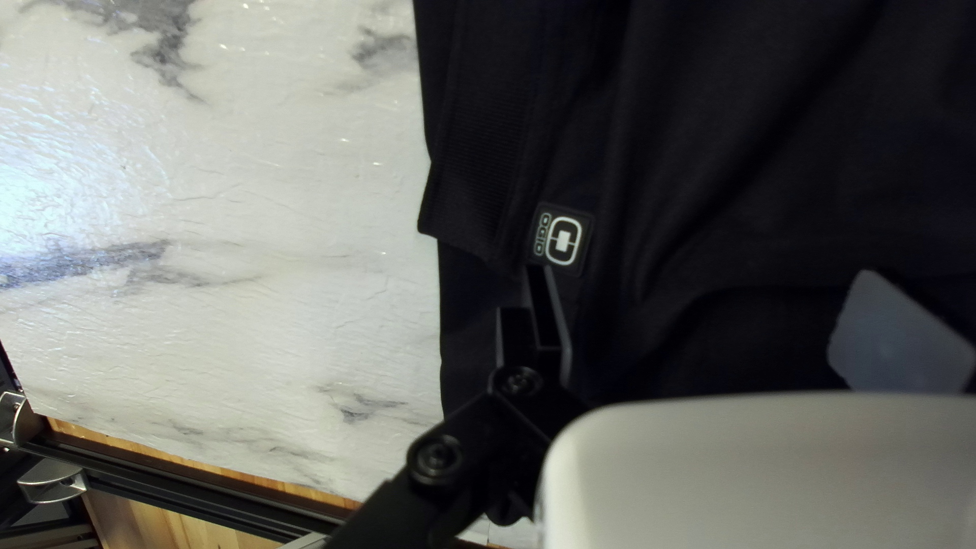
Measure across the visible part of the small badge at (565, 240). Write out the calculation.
Actual size ≈ 1.9 cm
Opposite edges: (532, 232), (586, 245)
Size in pixels = √((586 − 532)² + (245 − 232)²) = 56 px
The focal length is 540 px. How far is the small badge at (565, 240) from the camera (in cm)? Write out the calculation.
Distance = focal length × actual size ÷ size in pixels = 540 × 1.9 ÷ 56 = 18.3 cm
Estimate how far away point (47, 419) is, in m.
0.357
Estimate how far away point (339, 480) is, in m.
0.304
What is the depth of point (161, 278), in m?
0.265
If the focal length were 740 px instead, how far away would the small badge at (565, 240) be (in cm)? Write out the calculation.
Distance = focal length × actual size ÷ size in pixels = 740 × 1.9 ÷ 56 = 25.1 cm
